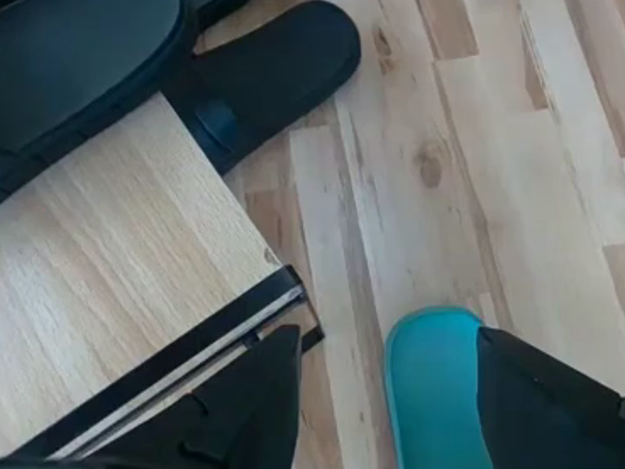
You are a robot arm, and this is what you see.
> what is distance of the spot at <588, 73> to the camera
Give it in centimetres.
Estimated at 46.4 centimetres.
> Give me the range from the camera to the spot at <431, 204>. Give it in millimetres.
Estimated at 440 millimetres.
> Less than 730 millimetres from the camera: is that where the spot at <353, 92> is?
Yep.
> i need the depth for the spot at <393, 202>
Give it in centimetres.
About 44.3 centimetres from the camera.
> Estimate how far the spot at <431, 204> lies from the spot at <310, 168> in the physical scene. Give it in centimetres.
Roughly 10.3 centimetres.
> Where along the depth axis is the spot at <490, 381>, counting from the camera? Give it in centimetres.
Around 9.4 centimetres.
